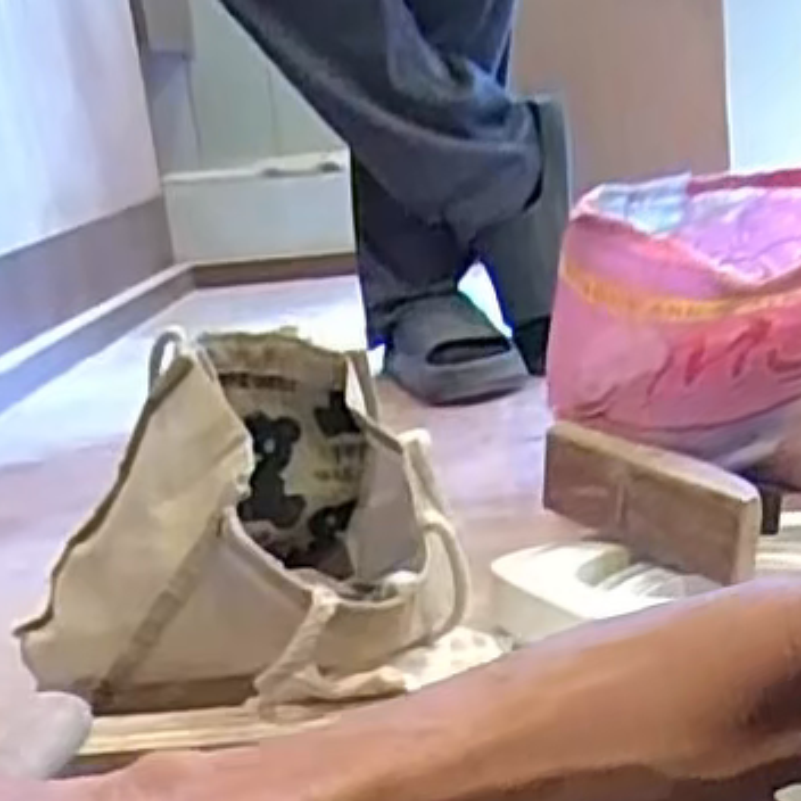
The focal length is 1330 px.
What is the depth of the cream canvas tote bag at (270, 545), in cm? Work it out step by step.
Opposite edges: (18, 627), (461, 624)
True size ≈ 22.0 cm
Size in pixels = √((461 − 18)² + (627 − 624)²) = 443 px
Depth = focal length × true size ÷ size in pixels = 1330 × 22.0 ÷ 443 = 66.0 cm
